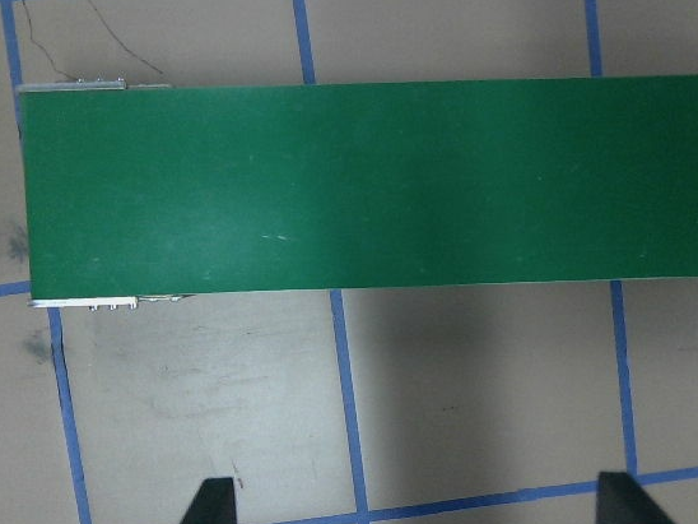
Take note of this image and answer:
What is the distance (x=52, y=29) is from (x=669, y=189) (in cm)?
51.3

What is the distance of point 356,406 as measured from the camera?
0.514 meters

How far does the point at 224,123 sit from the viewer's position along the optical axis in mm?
438

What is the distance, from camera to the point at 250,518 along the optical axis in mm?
519

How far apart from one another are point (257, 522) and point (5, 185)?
0.363 meters

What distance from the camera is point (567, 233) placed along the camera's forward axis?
43.7cm

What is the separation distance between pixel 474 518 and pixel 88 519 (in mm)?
341

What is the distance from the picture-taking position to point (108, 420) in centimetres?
51.7

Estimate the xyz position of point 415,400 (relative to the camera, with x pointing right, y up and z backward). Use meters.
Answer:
(0.059, -0.122, -0.513)

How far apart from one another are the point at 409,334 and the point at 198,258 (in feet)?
0.625

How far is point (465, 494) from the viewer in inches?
20.30

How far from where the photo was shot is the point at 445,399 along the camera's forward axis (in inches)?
20.17

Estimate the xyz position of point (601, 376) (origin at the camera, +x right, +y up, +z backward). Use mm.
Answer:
(222, -101, -509)

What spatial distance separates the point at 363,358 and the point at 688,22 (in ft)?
1.316

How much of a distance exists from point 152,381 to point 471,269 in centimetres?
29.1

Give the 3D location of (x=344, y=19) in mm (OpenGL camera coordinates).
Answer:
(-4, 204, -501)

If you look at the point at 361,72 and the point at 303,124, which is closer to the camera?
the point at 303,124

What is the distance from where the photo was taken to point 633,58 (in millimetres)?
499

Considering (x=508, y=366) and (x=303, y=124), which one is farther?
(x=508, y=366)

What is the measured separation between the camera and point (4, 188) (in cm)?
51.0
